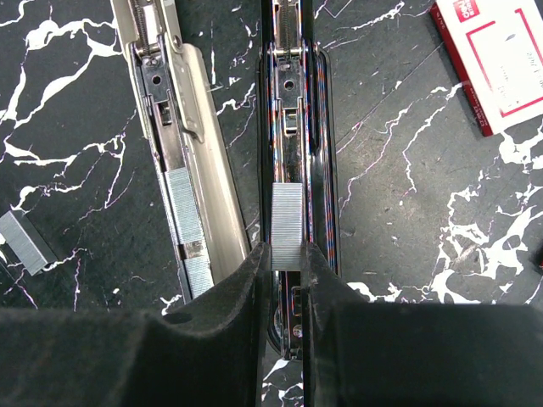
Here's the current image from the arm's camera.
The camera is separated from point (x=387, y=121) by 7.1 inches.
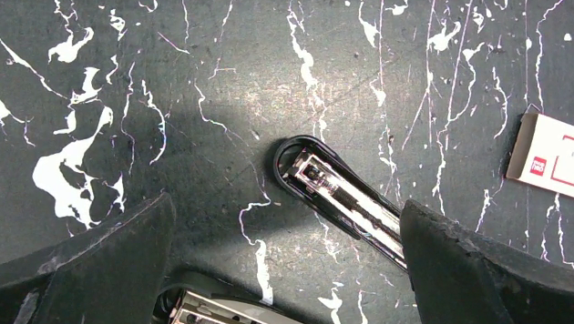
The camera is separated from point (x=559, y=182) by 8.8 inches.
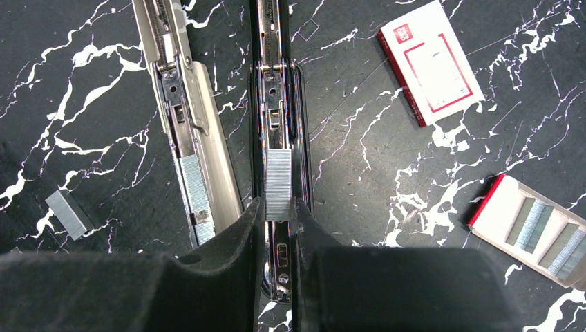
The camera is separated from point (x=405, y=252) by 1.3 inches.
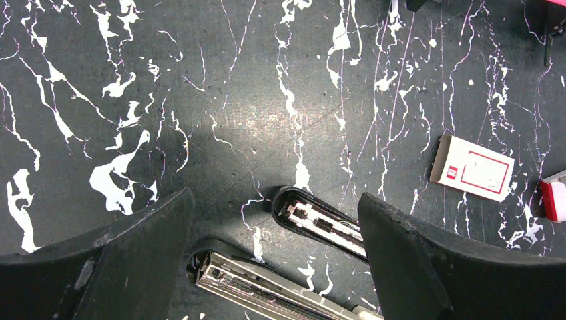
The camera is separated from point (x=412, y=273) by 3.5 inches.
